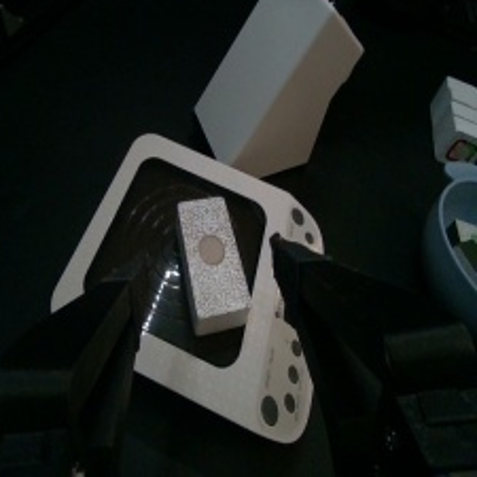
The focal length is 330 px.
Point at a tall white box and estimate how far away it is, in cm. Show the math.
Location: (280, 62)
Opposite edges: (231, 45), (327, 103)
Span in the image = √((327 - 231)² + (103 - 45)²) = 112 px
True span ≈ 9.4 cm
Distance from the camera = focal length × true span / span in the image = 330 × 9.4 / 112 = 27.7 cm
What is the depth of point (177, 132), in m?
0.350
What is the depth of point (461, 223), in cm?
29.2
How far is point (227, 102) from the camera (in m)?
0.305
